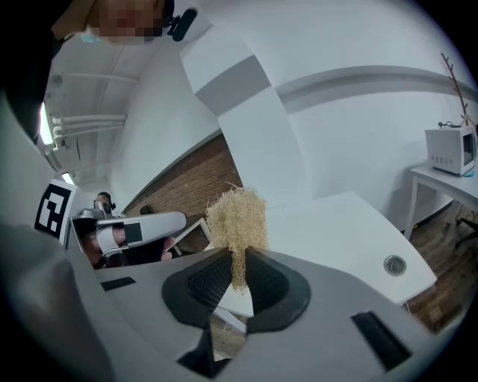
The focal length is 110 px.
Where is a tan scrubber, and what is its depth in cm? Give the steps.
Location: (236, 218)
Edge pixels: (212, 239), (267, 237)
Size in the image = sqrt((267 - 212)**2 + (239 - 237)**2) = 55 px
True size ~ 5.8 cm
Depth = focal length * true size / size in the image = 110 * 5.8 / 55 = 11.6 cm
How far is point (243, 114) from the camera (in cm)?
59.6
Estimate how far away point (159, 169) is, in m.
1.14
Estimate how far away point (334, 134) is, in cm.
56.4
